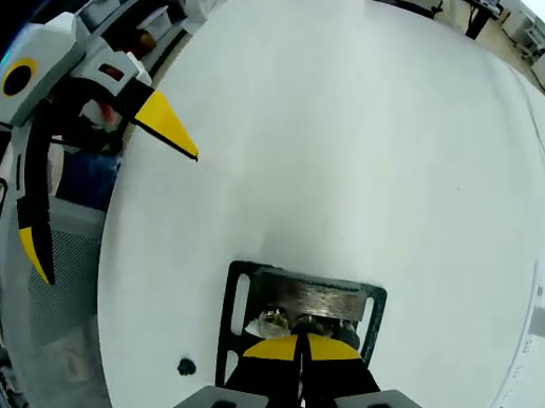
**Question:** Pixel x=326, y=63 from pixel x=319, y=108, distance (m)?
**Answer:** Around 0.075m

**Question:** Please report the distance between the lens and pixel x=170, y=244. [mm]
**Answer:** Around 201mm

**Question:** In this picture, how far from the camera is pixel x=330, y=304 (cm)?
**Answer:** Around 13.0cm

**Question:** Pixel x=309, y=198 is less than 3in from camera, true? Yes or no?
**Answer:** No

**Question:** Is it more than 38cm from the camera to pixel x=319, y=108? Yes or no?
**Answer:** No

